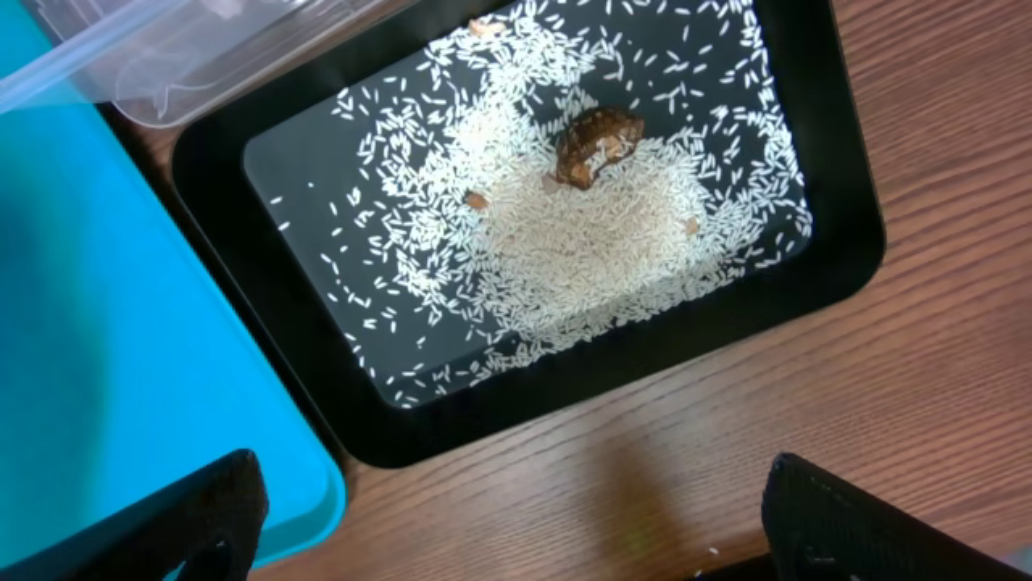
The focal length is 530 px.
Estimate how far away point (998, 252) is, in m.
0.27
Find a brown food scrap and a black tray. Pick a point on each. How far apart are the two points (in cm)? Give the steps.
Brown food scrap: pixel (607, 129), depth ≈ 22.4 cm
Black tray: pixel (392, 436), depth ≈ 28.8 cm
Difference in the image plane ≈ 18.4 cm
Depth difference = 28.8 − 22.4 = 6.4 cm
Distance = √(difference in the image plane² + depth difference²) = √(18.4² + 6.4²) = 19.5 cm
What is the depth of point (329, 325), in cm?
28.3
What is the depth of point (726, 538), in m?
0.33
